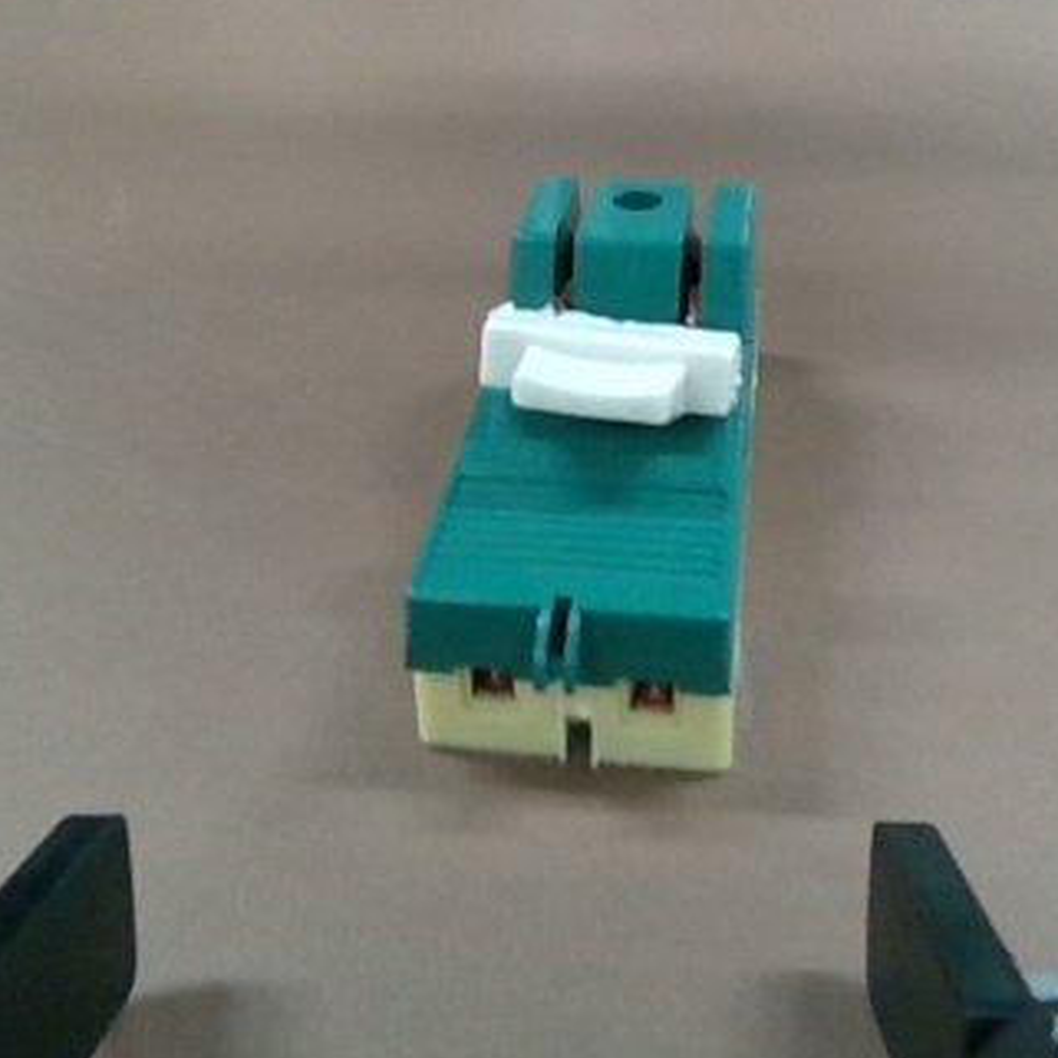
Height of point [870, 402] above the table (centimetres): 0.0
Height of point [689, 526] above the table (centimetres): 2.9
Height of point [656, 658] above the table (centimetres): 2.2
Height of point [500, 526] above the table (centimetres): 2.9
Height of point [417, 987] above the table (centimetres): 0.0
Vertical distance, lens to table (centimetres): 13.6
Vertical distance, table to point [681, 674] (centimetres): 2.0
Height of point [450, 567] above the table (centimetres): 2.9
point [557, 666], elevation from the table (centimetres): 2.2
